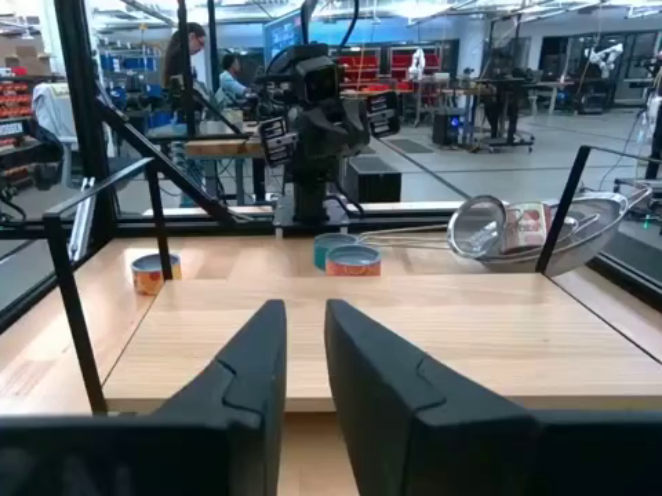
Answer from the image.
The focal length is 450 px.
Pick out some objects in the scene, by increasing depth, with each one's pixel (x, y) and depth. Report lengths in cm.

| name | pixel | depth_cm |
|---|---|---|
| tin can | [344, 259] | 52.2 |
| red and white package | [527, 223] | 54.1 |
| tin can | [148, 280] | 56.4 |
| metal strainer | [477, 228] | 59.9 |
| black box | [446, 124] | 427.3 |

